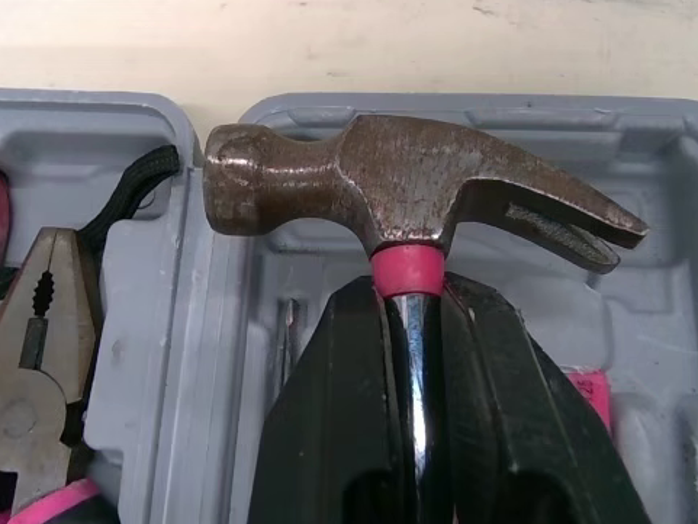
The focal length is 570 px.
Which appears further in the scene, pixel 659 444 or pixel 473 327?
pixel 659 444

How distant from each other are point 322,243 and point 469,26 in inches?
3.08

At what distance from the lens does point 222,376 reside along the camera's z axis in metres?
0.123

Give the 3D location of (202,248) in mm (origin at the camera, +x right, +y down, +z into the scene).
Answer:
(-33, -3, 130)

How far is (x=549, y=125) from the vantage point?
12.9 cm

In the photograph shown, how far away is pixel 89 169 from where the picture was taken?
15.2cm

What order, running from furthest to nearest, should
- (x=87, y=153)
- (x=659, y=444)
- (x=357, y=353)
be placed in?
(x=87, y=153) → (x=659, y=444) → (x=357, y=353)

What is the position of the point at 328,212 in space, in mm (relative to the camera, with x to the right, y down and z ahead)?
(-4, -9, 101)

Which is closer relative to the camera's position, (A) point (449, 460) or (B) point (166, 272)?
(A) point (449, 460)

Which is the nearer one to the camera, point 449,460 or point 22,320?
point 449,460

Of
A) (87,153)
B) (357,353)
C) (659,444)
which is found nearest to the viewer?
(357,353)

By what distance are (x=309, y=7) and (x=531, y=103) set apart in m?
0.075

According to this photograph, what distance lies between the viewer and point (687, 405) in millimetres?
120

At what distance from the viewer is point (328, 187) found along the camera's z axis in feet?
0.320

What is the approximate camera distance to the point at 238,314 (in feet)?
0.416

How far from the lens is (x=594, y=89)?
0.499 ft

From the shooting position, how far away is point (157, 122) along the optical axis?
0.140 metres

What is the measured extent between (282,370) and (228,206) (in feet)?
0.143

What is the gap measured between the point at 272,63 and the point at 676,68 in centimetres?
11.2

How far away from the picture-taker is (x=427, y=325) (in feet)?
0.283

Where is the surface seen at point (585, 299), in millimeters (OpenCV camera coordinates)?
(50, 8, 121)

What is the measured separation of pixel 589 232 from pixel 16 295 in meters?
0.124

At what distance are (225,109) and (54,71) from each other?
0.182 ft
